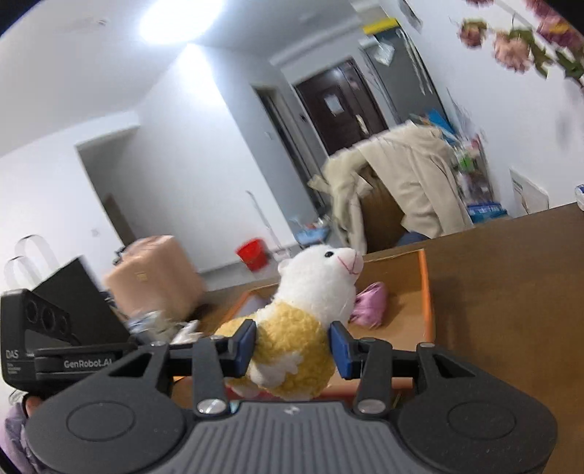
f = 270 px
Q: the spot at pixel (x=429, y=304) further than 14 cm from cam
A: yes
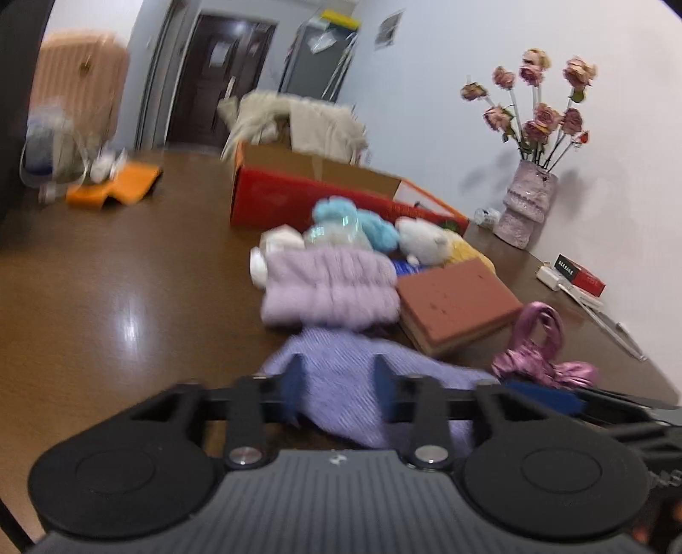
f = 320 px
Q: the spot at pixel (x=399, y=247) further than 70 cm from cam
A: no
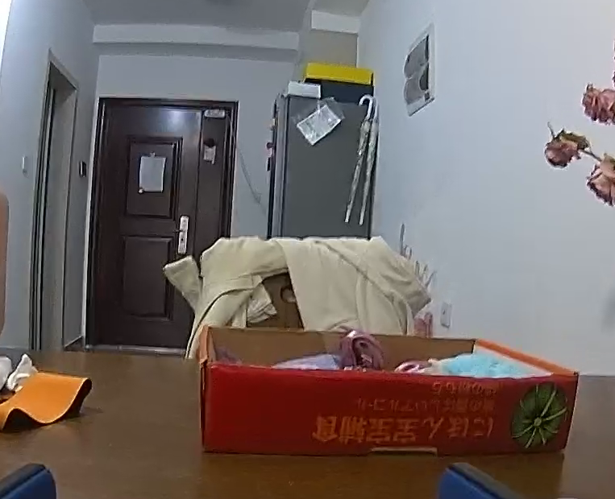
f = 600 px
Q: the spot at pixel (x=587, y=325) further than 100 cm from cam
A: yes
